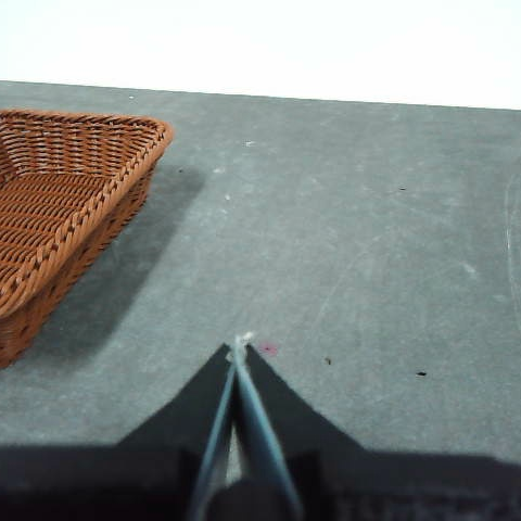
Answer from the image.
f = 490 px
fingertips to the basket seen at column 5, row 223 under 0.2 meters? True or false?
False.
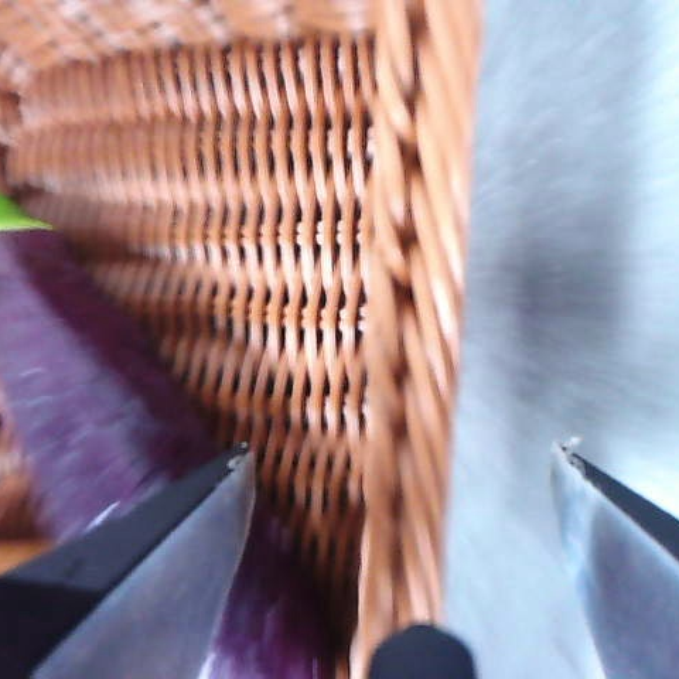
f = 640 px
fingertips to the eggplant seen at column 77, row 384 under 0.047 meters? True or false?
False.
